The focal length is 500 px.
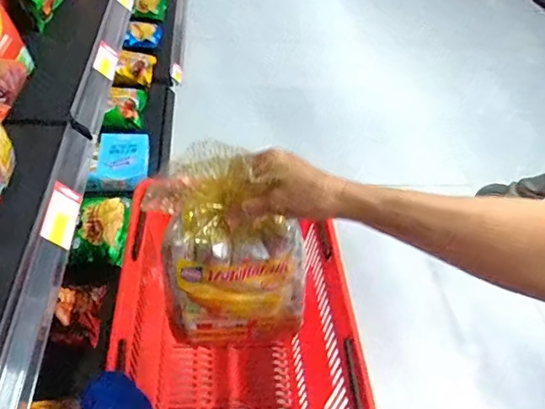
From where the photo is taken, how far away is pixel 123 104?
1.184 metres

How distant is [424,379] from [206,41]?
144.6 centimetres

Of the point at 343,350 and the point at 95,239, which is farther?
the point at 95,239

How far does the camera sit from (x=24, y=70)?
0.697 metres

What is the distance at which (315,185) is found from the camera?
0.506 m

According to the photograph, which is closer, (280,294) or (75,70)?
(280,294)

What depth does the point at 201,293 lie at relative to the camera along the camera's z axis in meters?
0.583

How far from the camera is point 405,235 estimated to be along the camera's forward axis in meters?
0.501

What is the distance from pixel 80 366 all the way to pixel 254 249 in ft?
1.302

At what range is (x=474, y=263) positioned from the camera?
476 mm

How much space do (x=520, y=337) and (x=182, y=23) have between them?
57.96 inches

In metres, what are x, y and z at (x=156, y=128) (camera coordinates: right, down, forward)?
(-0.299, -0.190, 1.263)

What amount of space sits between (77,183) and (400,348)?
27.06 inches

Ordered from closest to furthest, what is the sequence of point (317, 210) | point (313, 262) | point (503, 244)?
point (503, 244) → point (317, 210) → point (313, 262)

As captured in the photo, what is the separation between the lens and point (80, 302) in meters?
0.808

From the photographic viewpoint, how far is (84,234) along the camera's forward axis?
90.8 cm

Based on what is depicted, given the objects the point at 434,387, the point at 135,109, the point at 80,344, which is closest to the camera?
the point at 80,344

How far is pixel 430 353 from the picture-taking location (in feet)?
3.203

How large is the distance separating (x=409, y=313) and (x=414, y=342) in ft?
0.199

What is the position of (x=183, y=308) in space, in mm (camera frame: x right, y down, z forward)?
(-111, 129, 600)

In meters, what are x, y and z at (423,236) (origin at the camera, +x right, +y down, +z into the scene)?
(0.141, 0.032, 0.488)

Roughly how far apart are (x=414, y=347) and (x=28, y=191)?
0.753 metres

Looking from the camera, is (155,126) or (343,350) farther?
(155,126)
